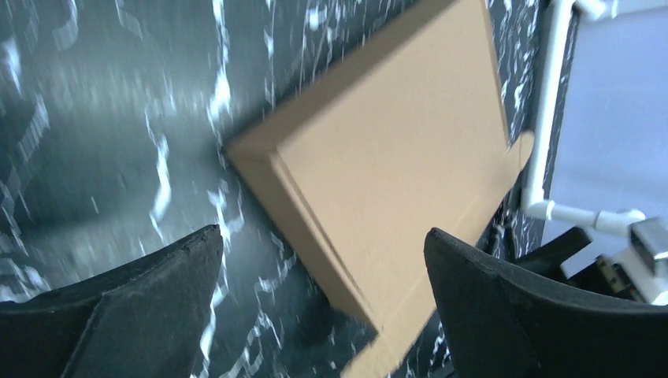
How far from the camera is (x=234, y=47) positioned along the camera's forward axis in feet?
0.735

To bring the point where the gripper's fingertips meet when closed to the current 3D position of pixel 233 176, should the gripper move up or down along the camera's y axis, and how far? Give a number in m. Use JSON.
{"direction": "up", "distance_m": 0.029}

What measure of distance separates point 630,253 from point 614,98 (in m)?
0.464

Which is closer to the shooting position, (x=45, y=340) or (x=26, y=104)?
(x=45, y=340)

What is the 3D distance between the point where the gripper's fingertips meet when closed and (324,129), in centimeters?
8.1

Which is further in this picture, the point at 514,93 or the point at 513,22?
the point at 514,93

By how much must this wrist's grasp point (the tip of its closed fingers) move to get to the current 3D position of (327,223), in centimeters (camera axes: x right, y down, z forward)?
(0.2, 0.2, 7.3)

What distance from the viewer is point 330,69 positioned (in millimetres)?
269

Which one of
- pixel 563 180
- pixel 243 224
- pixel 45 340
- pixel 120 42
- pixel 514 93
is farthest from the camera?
pixel 563 180

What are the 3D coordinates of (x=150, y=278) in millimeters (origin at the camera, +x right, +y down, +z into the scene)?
(-47, 23, 88)

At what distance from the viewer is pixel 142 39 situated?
0.621 feet

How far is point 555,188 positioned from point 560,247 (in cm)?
42.3

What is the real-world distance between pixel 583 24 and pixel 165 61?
81.3 cm

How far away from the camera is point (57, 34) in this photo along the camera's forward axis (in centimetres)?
16.6

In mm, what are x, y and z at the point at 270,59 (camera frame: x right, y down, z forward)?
(-41, -95, 243)

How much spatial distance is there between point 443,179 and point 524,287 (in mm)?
239

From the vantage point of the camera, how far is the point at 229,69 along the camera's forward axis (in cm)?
22.4

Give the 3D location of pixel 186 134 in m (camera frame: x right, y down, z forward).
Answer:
(-0.089, -0.036, 0.213)

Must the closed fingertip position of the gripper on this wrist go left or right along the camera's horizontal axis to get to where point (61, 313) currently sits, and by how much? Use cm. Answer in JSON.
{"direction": "left", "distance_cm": 4.4}

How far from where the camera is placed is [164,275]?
96 mm

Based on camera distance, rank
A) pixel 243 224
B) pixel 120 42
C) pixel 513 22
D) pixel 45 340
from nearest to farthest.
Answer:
pixel 45 340, pixel 120 42, pixel 243 224, pixel 513 22

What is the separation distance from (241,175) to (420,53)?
16.1 cm

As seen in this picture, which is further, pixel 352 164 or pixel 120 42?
pixel 352 164

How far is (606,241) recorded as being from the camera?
0.648 meters

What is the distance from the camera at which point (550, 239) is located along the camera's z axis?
2.367ft

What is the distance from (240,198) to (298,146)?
0.073 metres

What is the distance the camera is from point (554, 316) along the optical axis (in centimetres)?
6.4
